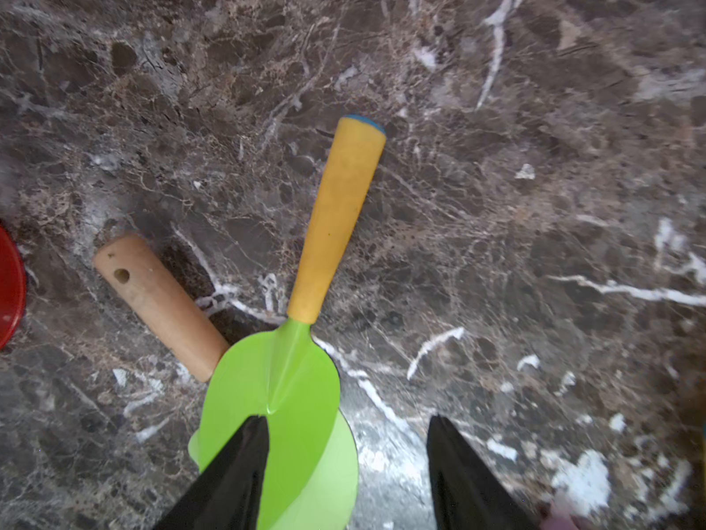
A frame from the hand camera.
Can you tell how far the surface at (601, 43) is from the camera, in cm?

16.8 cm.

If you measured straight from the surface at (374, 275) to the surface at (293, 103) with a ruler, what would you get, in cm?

10.3 cm.

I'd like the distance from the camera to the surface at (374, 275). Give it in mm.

173 mm.

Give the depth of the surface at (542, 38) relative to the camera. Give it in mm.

167 mm.

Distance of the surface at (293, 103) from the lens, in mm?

169 mm.

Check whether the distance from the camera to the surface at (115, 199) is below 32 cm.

Yep.

